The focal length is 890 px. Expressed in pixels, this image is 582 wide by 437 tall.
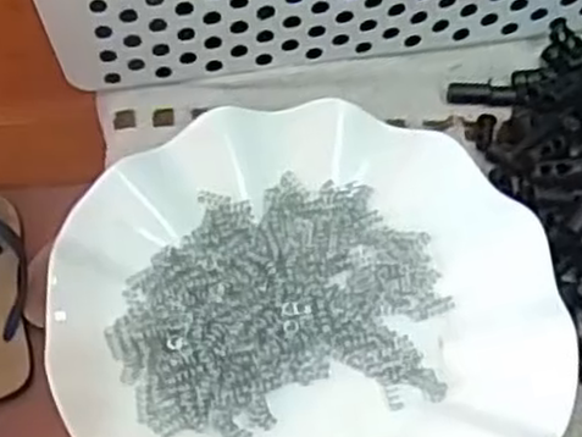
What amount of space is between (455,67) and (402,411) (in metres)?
0.17

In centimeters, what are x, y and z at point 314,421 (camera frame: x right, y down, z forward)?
(0.8, 7.4, 31.7)

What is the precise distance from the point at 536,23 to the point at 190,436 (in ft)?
0.80

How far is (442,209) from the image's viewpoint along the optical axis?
35.8cm

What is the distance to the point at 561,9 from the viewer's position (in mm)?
412

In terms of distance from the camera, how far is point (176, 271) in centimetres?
33.9

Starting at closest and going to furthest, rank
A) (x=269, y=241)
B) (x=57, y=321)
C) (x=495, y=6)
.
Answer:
(x=57, y=321)
(x=269, y=241)
(x=495, y=6)

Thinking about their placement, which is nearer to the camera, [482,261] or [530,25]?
[482,261]

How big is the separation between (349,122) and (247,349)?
0.11 meters

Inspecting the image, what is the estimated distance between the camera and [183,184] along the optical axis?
359mm

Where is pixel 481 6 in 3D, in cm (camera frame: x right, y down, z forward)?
(8.2, -9.1, 40.0)

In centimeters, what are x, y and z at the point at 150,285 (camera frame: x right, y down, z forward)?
(-5.4, 2.6, 33.5)

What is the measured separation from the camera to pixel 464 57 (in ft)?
1.36

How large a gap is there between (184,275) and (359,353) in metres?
0.07

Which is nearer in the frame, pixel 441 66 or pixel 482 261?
pixel 482 261

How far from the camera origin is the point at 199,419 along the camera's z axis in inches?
12.20

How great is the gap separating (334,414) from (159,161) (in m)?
0.12

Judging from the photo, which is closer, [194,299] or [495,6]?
[194,299]

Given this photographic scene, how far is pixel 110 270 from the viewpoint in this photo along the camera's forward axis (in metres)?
0.34

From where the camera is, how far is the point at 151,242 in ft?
1.14

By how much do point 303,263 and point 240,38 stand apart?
4.16 inches

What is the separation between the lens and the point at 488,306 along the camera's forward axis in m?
0.34

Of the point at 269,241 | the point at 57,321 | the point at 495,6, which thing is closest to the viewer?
the point at 57,321
